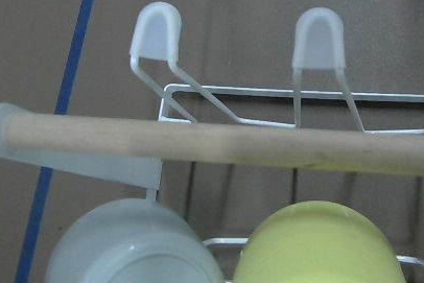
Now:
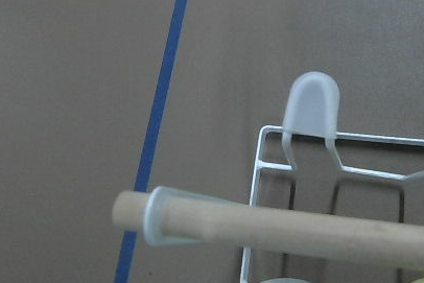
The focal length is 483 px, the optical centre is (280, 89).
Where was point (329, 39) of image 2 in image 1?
[234, 3]
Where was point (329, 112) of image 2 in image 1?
[170, 36]
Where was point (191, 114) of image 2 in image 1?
[102, 77]
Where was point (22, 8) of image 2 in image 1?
out of view
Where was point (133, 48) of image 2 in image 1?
[47, 17]
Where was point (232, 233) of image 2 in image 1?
[65, 138]
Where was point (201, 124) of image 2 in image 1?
[111, 87]
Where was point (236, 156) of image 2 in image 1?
[144, 115]
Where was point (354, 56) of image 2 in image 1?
[257, 19]
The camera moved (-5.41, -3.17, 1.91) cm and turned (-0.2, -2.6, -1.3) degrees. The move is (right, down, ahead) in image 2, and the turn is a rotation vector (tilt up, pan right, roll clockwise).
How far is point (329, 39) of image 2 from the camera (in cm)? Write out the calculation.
Match in image 1: (234, 3)
Lens distortion: small
Corrected for the turn = (234, 3) rotated by (0.2, 2.6, 1.3) degrees = (258, 1)
Parallax in x = 258 − 329 = -71 px
Pixels from centre = 258 − 280 = -22 px
Depth = (focal length × move right − pixels from centre × move ahead) / parallax = (483 × (-5.41) − (-22) × 1.91) / (-71) = (-2613.03 − (-42.02)) / (-71) = -2571.01 / (-71) = 36.2 cm
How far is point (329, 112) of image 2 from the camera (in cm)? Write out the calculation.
Match in image 1: (170, 36)
Lens distortion: small
Corrected for the turn = (170, 36) rotated by (0.2, 2.6, 1.3) degrees = (194, 33)
Parallax in x = 194 − 329 = -135 px
Pixels from centre = 194 − 280 = -86 px
Depth = (focal length × move right − pixels from centre × move ahead) / parallax = (483 × (-5.41) − (-86) × 1.91) / (-135) = (-2613.03 − (-164.26)) / (-135) = -2448.77 / (-135) = 18.1 cm
